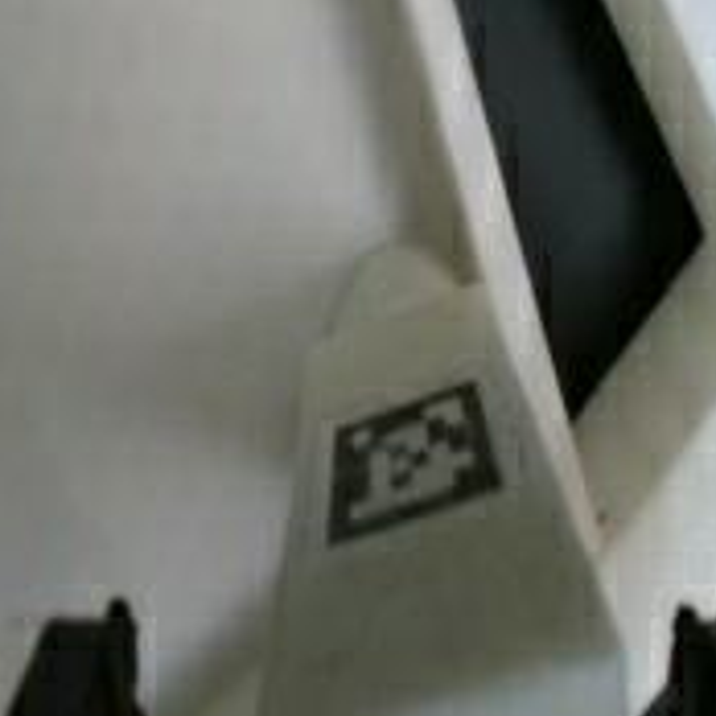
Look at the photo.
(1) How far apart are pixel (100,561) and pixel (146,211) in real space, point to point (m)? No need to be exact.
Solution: It comes to 0.05 meters.
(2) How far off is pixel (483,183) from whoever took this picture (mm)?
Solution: About 122 millimeters.
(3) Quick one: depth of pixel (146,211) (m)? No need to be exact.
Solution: Approximately 0.13 meters.
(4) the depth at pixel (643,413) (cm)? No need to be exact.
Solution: It's 12 centimeters away.
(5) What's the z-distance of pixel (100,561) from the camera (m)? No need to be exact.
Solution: Looks like 0.14 meters.
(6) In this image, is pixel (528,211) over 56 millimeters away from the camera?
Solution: yes
